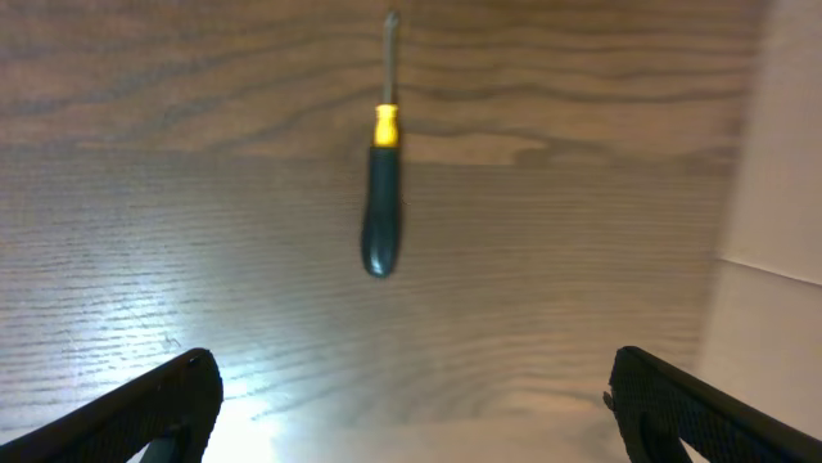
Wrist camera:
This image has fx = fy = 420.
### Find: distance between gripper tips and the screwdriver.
0.151 meters

